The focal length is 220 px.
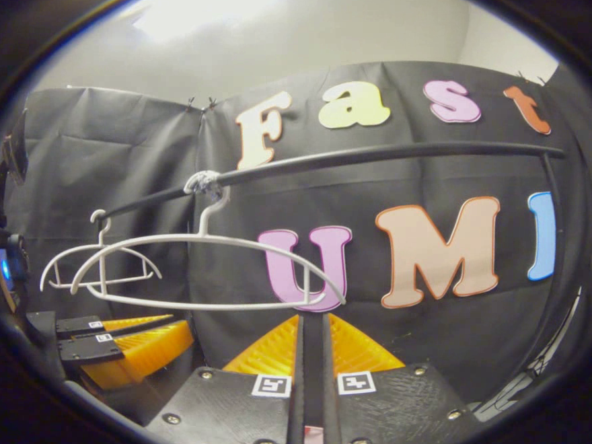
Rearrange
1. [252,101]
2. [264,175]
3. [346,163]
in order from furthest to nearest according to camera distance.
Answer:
1. [252,101]
2. [264,175]
3. [346,163]

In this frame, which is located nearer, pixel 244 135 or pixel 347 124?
pixel 347 124

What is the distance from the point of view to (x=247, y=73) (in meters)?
0.890

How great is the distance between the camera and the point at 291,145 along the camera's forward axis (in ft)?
2.257

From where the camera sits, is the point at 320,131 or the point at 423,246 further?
the point at 320,131

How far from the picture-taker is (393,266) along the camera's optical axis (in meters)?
0.489

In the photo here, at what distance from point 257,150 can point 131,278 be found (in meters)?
0.699

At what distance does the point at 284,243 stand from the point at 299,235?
0.055 metres

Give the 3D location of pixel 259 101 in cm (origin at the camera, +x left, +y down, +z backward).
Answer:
(17.3, -60.7, -81.1)

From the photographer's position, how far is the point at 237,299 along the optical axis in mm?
667

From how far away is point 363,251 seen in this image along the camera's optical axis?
1.753 ft

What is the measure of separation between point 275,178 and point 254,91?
0.598m

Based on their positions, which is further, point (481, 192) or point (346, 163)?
point (481, 192)

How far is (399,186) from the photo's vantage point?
50.9cm

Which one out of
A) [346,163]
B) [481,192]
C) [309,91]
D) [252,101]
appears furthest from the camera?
[252,101]

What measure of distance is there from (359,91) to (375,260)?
0.667 metres

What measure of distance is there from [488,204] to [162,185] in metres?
1.062

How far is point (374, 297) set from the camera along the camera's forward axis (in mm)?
510

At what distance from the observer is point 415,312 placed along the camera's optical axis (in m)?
0.459

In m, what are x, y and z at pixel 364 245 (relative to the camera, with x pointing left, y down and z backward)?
(-0.179, 0.068, -0.535)

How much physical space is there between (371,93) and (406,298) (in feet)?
2.499

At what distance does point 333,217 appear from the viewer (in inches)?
22.85

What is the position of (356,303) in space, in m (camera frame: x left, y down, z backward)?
(-0.163, 0.250, -0.527)
